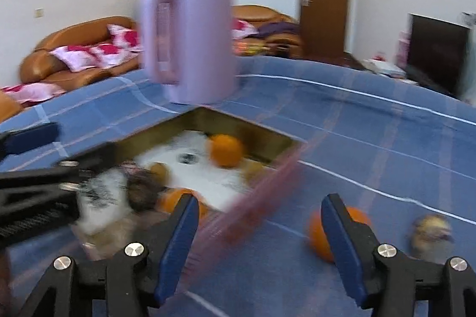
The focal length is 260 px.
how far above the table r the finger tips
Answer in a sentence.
I'd estimate 7.4 centimetres.
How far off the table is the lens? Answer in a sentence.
The camera is at 16.9 centimetres.
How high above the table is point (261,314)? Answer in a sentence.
It's 0.0 centimetres up.
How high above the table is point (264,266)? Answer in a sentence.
It's 0.0 centimetres up.
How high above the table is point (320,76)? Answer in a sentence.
It's 4.4 centimetres up.
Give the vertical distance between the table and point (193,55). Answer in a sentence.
Its height is 7.9 centimetres.
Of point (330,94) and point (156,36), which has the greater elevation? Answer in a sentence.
Point (156,36) is higher.
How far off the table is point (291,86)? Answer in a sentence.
It's 2.0 centimetres up.
